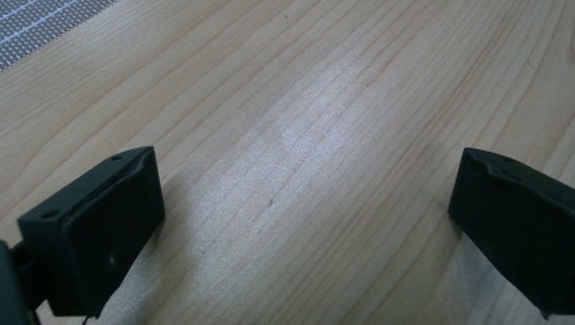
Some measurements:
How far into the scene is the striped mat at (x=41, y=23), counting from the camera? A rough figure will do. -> 13 centimetres.
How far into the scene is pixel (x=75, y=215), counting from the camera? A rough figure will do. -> 6 centimetres.
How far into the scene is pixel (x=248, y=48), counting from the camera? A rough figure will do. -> 12 centimetres.
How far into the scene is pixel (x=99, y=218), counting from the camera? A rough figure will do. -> 6 centimetres.
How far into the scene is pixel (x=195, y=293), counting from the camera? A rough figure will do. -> 9 centimetres.
